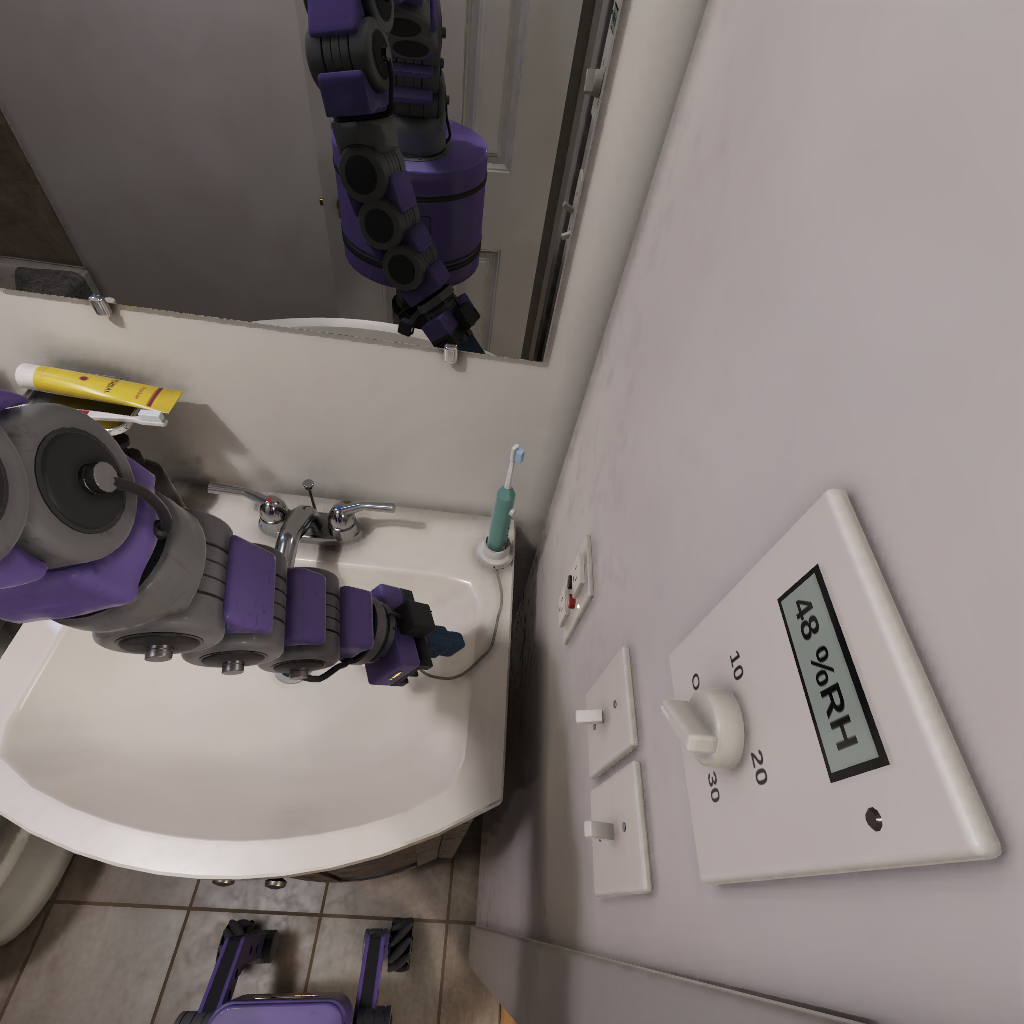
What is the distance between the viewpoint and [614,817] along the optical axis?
1.224 ft

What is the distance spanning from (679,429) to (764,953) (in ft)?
0.879

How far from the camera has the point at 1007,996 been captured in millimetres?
118

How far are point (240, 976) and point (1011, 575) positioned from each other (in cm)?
167.7

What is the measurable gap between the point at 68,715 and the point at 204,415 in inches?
16.64

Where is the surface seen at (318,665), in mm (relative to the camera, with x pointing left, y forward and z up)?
(172, 471, -136)

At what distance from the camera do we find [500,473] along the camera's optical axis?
816mm

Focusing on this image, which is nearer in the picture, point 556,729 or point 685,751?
point 685,751

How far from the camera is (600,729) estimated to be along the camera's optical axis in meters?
0.431

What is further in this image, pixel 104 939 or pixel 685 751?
pixel 104 939

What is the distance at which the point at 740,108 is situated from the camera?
312 millimetres

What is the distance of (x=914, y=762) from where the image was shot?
139 mm

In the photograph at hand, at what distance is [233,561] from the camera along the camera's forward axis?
38.3 cm

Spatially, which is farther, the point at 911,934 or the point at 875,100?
the point at 875,100

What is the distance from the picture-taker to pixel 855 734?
0.159 meters

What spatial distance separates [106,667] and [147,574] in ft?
1.894

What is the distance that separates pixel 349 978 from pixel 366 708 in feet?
3.025

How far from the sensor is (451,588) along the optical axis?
2.731 ft

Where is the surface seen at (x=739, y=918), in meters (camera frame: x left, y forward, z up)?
(-0.095, 0.222, -0.170)

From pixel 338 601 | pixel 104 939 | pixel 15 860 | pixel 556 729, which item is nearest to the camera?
pixel 338 601

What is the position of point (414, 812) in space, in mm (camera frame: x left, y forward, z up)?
(116, 630, -357)

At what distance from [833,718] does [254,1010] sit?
47.09 inches

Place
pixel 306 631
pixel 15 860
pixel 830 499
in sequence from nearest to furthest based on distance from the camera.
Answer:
pixel 830 499
pixel 306 631
pixel 15 860
